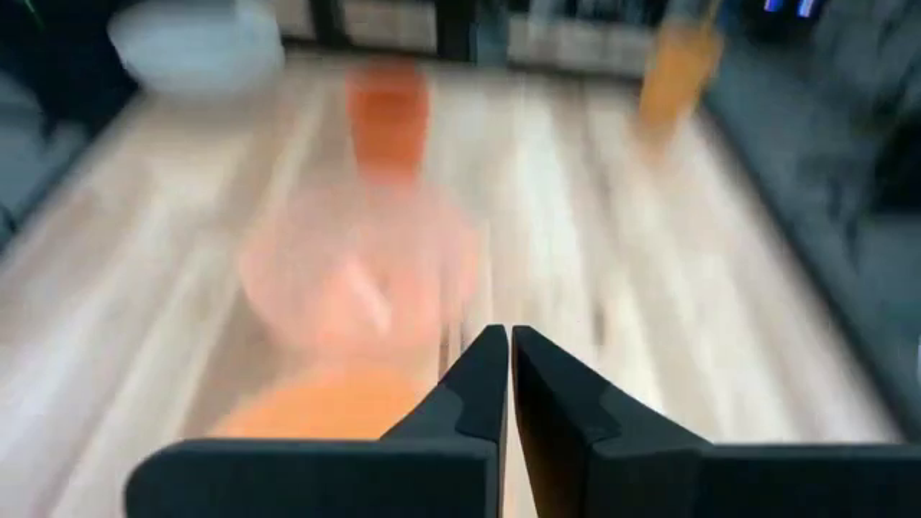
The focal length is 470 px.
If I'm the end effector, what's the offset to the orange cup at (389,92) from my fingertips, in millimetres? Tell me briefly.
76 mm to the left, 52 mm up and 337 mm forward, gripper frame.
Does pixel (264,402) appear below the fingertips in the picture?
Yes.
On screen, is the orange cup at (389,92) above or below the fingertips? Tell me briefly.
The orange cup at (389,92) appears above the fingertips in the photo.
